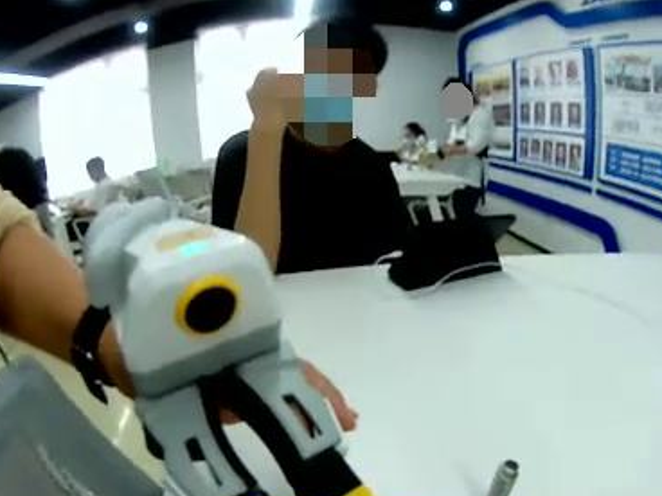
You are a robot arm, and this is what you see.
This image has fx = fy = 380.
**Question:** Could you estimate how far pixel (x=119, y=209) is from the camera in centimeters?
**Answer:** 15.8 cm

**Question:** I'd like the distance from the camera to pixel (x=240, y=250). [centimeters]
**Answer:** 14.7 cm

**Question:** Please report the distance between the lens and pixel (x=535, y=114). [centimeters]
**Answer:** 295.2 cm

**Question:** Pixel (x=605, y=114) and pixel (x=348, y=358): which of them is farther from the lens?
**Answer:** pixel (x=605, y=114)

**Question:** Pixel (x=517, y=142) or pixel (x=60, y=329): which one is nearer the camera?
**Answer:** pixel (x=60, y=329)

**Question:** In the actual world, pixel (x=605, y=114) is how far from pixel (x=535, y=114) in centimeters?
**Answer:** 90.6 cm

